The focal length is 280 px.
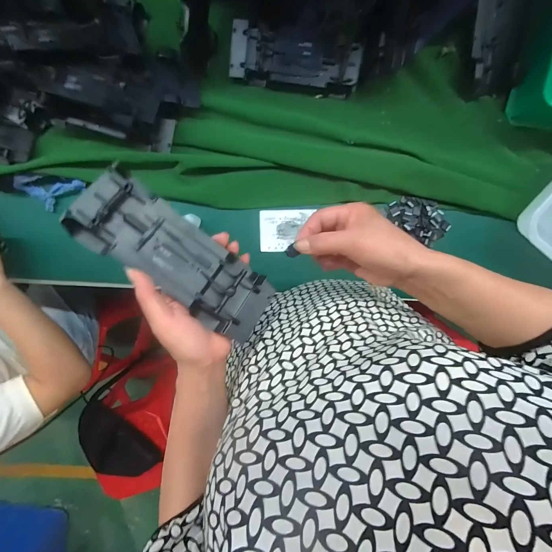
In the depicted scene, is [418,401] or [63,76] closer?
[418,401]

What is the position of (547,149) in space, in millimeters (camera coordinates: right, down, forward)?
(416, -192, 436)

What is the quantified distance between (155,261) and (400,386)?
22.5 cm

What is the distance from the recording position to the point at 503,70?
17.29 inches

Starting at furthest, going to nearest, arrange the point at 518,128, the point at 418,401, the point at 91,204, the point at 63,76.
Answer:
the point at 518,128 → the point at 63,76 → the point at 91,204 → the point at 418,401

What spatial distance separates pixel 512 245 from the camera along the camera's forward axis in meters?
0.459

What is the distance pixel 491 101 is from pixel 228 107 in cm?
41.3

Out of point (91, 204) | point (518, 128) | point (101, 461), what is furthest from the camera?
point (101, 461)

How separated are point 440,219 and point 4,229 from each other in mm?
757

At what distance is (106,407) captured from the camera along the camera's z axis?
0.791 meters

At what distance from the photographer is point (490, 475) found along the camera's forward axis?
0.136 metres

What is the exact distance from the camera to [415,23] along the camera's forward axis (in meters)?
0.377

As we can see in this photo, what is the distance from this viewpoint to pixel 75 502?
4.612ft

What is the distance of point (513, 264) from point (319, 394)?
1.502 ft

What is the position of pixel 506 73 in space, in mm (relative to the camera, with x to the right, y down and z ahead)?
(349, -306, 436)

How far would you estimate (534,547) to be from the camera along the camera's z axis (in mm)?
118

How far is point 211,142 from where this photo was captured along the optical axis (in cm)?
46.5

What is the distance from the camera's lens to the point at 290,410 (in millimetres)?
195

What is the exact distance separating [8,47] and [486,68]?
26.09 inches

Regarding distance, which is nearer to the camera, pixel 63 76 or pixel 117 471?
pixel 63 76

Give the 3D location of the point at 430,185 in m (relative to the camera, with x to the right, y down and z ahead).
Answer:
(0.259, -0.151, 0.472)

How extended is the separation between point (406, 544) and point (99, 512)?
2006 millimetres

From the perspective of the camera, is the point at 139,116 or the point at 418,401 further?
the point at 139,116
